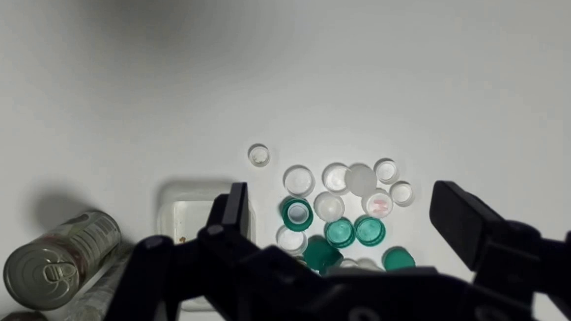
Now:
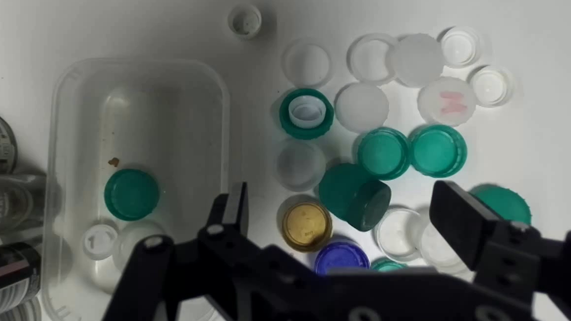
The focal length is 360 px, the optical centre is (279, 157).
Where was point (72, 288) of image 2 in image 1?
hidden
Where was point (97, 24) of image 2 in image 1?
[165, 156]
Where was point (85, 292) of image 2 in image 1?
hidden
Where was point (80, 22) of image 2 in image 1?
[154, 155]
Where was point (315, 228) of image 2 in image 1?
hidden
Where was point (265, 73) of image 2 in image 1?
[272, 186]
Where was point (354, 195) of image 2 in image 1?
[323, 263]
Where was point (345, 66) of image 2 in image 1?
[321, 181]
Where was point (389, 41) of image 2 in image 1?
[347, 167]
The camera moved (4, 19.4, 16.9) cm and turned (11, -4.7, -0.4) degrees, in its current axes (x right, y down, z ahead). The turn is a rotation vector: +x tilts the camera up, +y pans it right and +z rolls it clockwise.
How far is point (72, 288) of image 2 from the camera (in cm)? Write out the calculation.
Match in image 1: hidden, so can't triangulate
Depth by eye ≈ 27.6 cm
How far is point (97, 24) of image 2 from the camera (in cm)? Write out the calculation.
Match in image 1: (165, 156)
Lens distortion: small
Without the rotation = (165, 156) rotated by (-11, 4.7, 0.4) degrees = (195, 225)
Disparity in y = 225 - 24 = 201 px
Pixels from centre = 225 - 157 = 68 px
Depth = (focal length · move down - pixels from centre · move ahead) / disparity = (360 · 19.4 - 68 · 16.9) / 201 = (6984 - 1149.2) / 201 = 5834.8 / 201 = 29.0 cm
